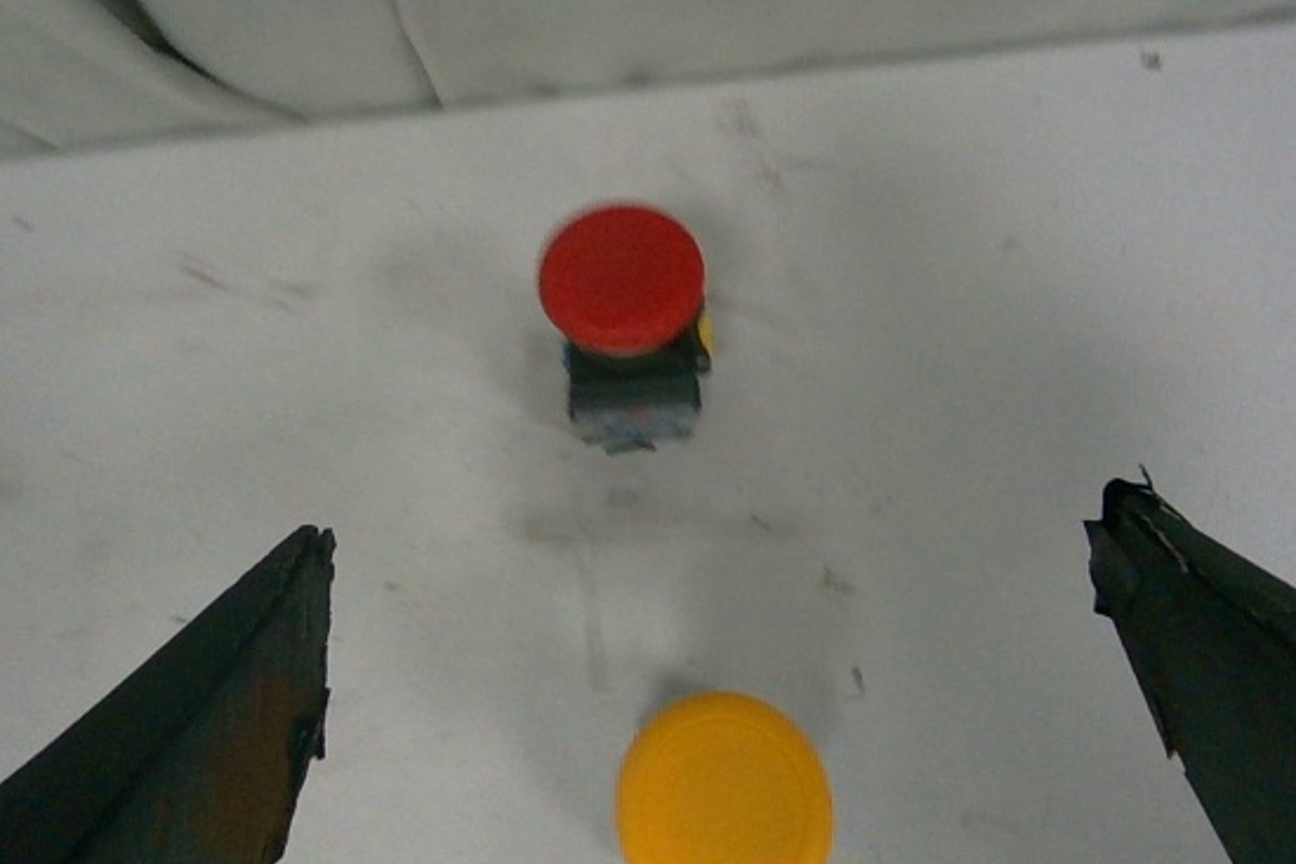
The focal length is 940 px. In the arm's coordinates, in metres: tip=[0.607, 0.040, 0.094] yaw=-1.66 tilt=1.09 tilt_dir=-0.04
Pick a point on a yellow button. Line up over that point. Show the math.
Yellow button: at (724, 792)
Going straight down, the gripper lands at: (684, 690)
Error right in the image ≈ 0.007 m
Error up in the image ≈ -0.017 m
Image right, in the arm's axes = (cos(yaw), sin(yaw)) = (cos(-1.66), sin(-1.66)) = (-0.089, -0.996)
Image up, in the arm's axes = (-sin(yaw), cos(yaw)) = (0.996, -0.089)
Move = error right · image right + error up · image up = 0.007 · (-0.089, -0.996) + (-0.017) · (0.996, -0.089) = (-0.018, -0.005) m
Target = tip + move = (0.607, 0.040) + (-0.018, -0.005) = (0.589, 0.035) m
Length of the move = √((-0.018)² + (-0.005)²) = 0.019 m
Already lined up (within 0.02 m)? 0.019 < 0.02, so yes
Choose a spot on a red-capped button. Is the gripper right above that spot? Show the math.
Red-capped button: at (625, 271)
Going straight down, the gripper lands at: (684, 690)
Error right in the image ≈ -0.010 m
Error up in the image ≈ 0.089 m
Image right, in the arm's axes = (cos(yaw), sin(yaw)) = (cos(-1.66), sin(-1.66)) = (-0.089, -0.996)
Image up, in the arm's axes = (-sin(yaw), cos(yaw)) = (0.996, -0.089)
Move = error right · image right + error up · image up = -0.010 · (-0.089, -0.996) + 0.089 · (0.996, -0.089) = (0.090, 0.002) m
Target = tip + move = (0.607, 0.040) + (0.090, 0.002) = (0.697, 0.042) m
Length of the move = √(0.090² + 0.002²) = 0.090 m
Lined up (within 0.02 m)? 0.090 ≥ 0.02, so no
